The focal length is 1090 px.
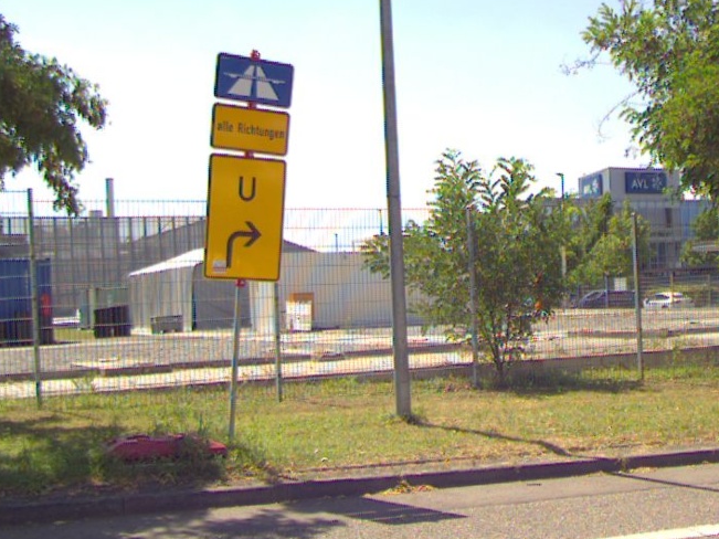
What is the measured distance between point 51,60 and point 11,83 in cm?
85

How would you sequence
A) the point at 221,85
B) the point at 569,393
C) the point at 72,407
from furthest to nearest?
the point at 569,393 > the point at 72,407 > the point at 221,85

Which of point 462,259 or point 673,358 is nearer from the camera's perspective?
point 462,259

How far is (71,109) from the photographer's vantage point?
878 cm

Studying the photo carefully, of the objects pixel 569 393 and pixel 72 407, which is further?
pixel 569 393

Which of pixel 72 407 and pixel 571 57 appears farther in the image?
pixel 571 57

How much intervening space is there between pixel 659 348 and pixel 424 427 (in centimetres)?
726

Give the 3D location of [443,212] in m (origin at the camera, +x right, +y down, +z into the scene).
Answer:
(1.05, -0.67, 13.45)

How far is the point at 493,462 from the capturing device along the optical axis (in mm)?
8303

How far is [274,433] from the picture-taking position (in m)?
9.01

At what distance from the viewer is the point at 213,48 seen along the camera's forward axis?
8119 millimetres

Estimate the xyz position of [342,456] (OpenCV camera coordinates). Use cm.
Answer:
(-12, 137, 827)

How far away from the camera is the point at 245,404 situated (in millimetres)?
10672

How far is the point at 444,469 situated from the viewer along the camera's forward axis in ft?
26.6

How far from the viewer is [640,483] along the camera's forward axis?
26.0 feet

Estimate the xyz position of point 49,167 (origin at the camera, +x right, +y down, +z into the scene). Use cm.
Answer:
(-264, -84, 950)

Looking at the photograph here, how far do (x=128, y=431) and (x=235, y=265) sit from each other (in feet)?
4.59

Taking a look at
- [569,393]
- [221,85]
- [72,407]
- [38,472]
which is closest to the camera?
[38,472]

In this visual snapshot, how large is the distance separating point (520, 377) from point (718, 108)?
3866mm

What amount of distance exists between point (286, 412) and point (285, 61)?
141 inches

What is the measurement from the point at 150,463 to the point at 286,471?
96 cm

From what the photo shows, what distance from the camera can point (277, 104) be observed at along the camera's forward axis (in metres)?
8.33

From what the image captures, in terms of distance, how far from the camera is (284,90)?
8.23 meters
